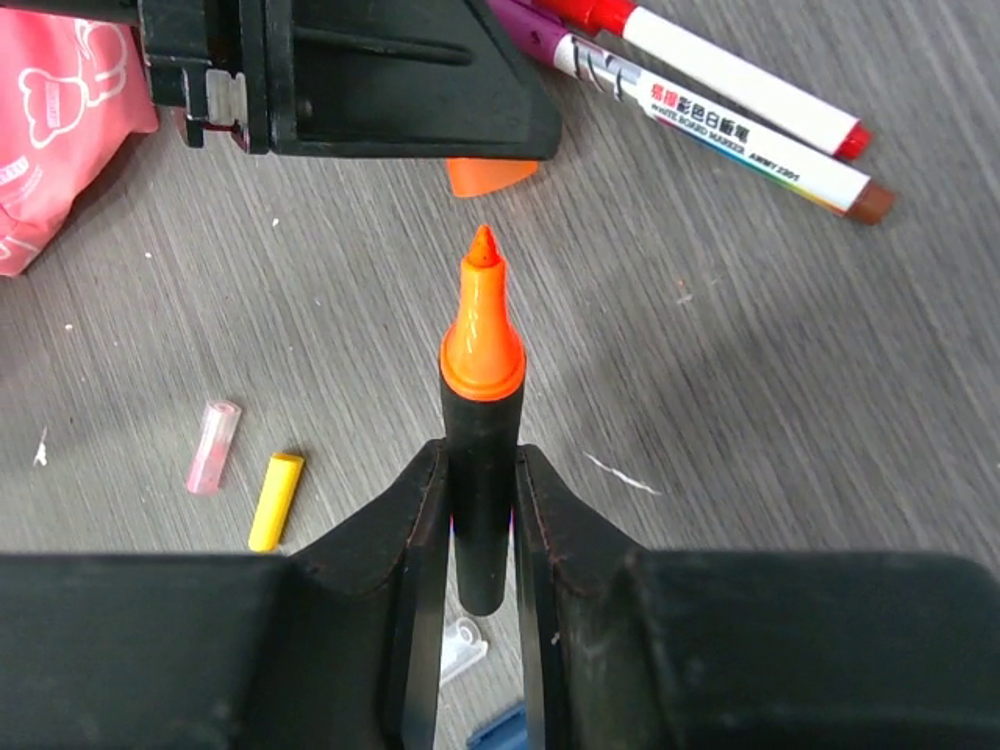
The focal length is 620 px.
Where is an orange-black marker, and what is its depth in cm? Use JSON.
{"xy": [485, 363], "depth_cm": 10.5}
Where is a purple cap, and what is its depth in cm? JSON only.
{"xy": [536, 30], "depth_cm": 17.8}
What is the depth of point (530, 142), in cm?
16.9
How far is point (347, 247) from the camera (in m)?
0.223
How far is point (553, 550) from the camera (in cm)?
8.1
